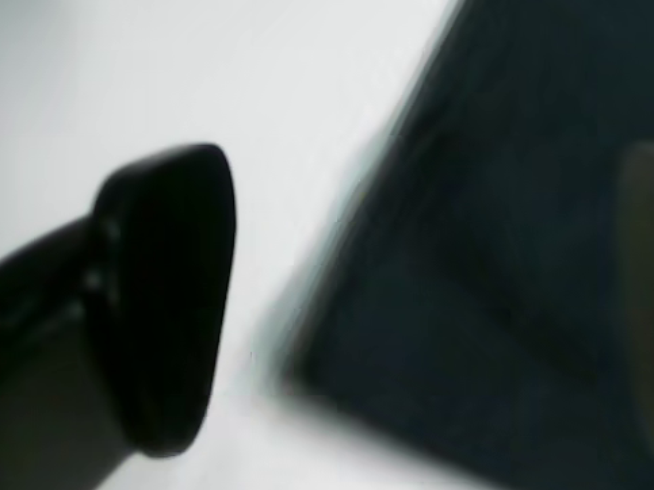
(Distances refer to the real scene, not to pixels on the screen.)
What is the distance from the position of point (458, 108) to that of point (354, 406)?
11.3cm

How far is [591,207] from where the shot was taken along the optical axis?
0.880 ft

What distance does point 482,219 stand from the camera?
260mm

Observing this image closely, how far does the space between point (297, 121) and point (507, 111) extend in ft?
0.261

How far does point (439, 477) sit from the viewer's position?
0.782 ft

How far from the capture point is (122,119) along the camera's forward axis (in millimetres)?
247

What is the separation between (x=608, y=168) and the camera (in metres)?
0.273

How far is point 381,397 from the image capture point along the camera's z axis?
241 mm

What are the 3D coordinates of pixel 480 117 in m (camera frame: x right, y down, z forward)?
(0.057, -0.048, 0.268)

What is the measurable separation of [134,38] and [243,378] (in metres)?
0.117

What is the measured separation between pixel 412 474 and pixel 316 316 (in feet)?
0.193

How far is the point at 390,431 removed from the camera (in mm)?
239

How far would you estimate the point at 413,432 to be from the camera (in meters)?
0.240

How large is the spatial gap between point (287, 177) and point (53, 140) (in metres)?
0.072

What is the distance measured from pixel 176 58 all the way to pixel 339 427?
132mm

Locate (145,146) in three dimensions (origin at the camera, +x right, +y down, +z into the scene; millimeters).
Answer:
(-57, -32, 246)

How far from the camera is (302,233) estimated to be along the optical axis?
0.813 ft

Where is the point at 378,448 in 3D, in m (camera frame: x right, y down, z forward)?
(0.017, 0.064, 0.237)
